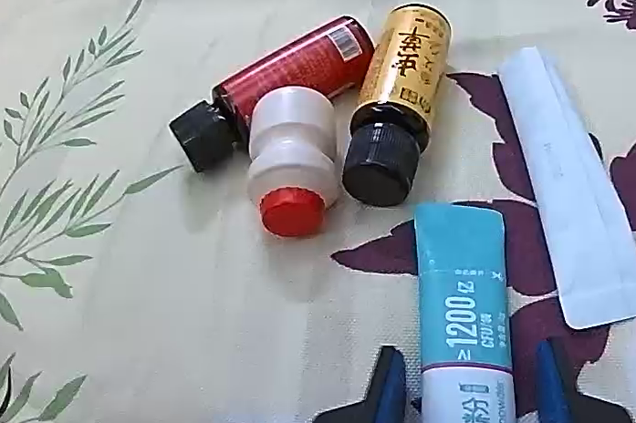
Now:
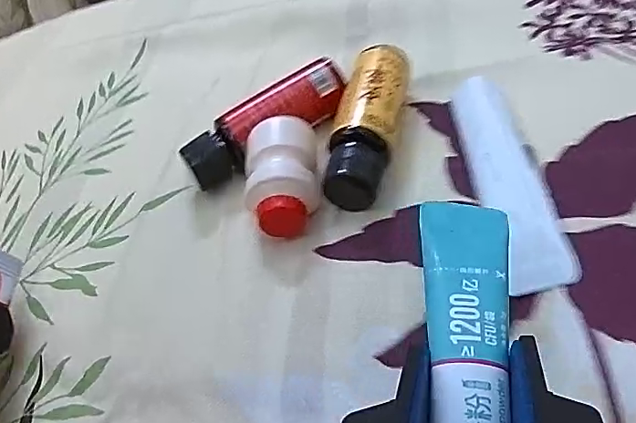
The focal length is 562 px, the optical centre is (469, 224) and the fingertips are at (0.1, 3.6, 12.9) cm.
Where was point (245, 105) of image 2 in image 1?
[251, 70]
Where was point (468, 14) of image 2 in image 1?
out of view
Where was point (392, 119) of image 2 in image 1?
[430, 95]
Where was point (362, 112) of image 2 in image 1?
[393, 84]
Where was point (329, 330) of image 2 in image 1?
[351, 360]
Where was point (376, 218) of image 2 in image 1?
[408, 217]
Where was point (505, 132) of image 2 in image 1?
[566, 117]
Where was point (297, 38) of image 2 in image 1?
out of view
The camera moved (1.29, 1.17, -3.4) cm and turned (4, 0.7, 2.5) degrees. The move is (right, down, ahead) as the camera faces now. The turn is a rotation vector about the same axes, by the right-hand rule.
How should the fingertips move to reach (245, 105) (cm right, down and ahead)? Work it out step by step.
Same point in image 1: (251, 70)
Lens distortion: large, but it has little effect on this depth
Corrected for the turn = (251, 70) rotated by (-4, -0.7, -2.5) degrees = (241, 120)
Shift in y = 120 - 105 = 15 px
Pixels from centre = 120 - 224 = -104 px
Depth = (focal length * move down - pixels from centre * move ahead) / shift = (562 * 1.17 - (-104) * (-3.4)) / 15 = (657.54 - 353.6) / 15 = 303.94 / 15 = 20.3 cm
Right of the camera: about -8.7 cm
Down from the camera: about -4.7 cm
From the fingertips = (right, down, depth) - fingertips = (-8.7, -4.7, 20.3) - (0.1, 3.6, 12.9) = (-8.8, -8.3, 7.4) cm
Between the fingers? no
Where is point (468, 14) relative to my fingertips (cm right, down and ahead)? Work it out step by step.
Same point in image 1: out of view, so can't triangulate
Depth by eye: about 26.8 cm
Right of the camera: about 0.0 cm
Down from the camera: about -10.6 cm
From the fingertips = (right, down, depth) - fingertips = (0.0, -10.6, 26.8) - (0.1, 3.6, 12.9) = (-0.1, -14.2, 13.9) cm
Between the fingers? no
